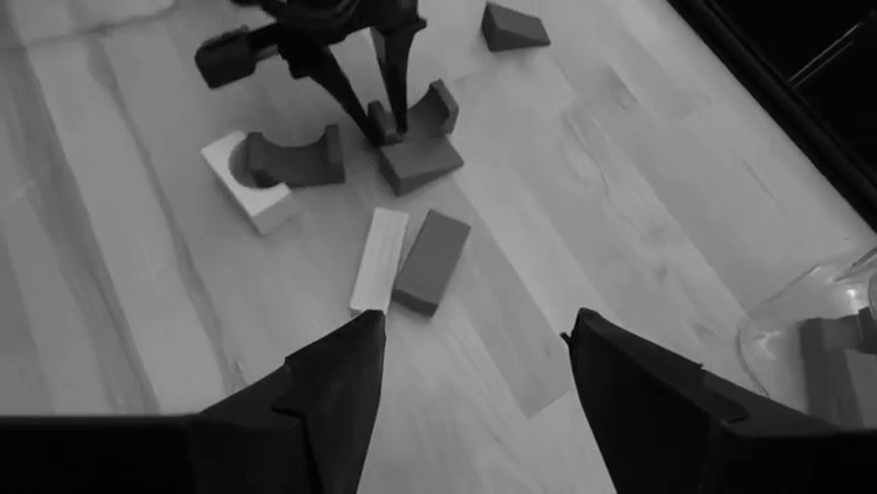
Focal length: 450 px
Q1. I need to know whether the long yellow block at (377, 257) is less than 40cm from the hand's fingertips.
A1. yes

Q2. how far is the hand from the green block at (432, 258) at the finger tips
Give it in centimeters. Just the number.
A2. 17.0

